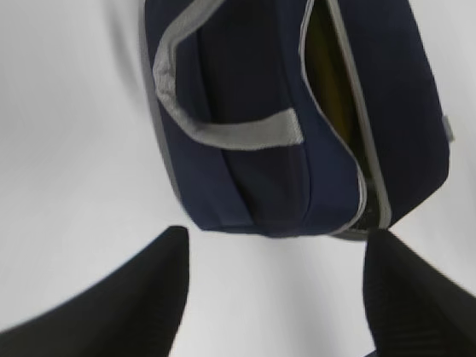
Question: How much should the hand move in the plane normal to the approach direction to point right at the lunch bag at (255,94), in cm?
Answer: It's 1.3 cm to the left and 2.1 cm up in the gripper's frame.

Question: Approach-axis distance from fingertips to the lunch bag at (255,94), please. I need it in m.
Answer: Approximately 0.132 m.

